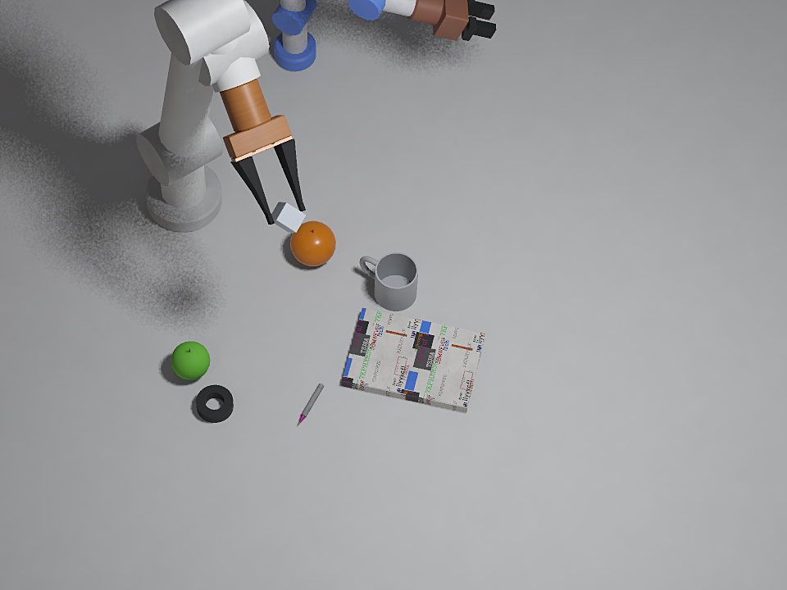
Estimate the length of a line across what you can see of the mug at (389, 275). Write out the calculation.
True span ≈ 9.8 cm
Endpoints: (387, 254), (394, 310)
Apparent span = sqrt((394 - 387)^2 + (310 - 254)^2) = 56 px
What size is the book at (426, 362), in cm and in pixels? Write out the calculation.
True span ≈ 21.4 cm
Endpoints: (351, 346), (476, 373)
Apparent span = sqrt((476 - 351)^2 + (373 - 346)^2) = 128 px
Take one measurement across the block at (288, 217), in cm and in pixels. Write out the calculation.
True span ≈ 4.8 cm
Endpoints: (274, 208), (299, 225)
Apparent span = sqrt((299 - 274)^2 + (225 - 208)^2) = 30 px
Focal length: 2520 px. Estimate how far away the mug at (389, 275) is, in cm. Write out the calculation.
Distance from the camera = focal length * true span / apparent span = 2520 * 9.8 / 56 = 441.0 cm
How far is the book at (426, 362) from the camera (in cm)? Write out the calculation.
Distance from the camera = focal length * true span / apparent span = 2520 * 21.4 / 128 = 421.3 cm
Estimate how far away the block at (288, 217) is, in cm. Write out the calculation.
Distance from the camera = focal length * true span / apparent span = 2520 * 4.8 / 30 = 403.2 cm
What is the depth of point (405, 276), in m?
4.33
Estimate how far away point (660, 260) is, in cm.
436.8
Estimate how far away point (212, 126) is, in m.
4.23
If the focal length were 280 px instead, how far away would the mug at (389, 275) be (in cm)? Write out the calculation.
Distance from the camera = focal length * true span / apparent span = 280 * 9.8 / 56 = 49.0 cm
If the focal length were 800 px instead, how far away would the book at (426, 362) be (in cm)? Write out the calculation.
Distance from the camera = focal length * true span / apparent span = 800 * 21.4 / 128 = 133.8 cm
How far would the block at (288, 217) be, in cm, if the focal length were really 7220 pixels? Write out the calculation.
Distance from the camera = focal length * true span / apparent span = 7220 * 4.8 / 30 = 1155.2 cm
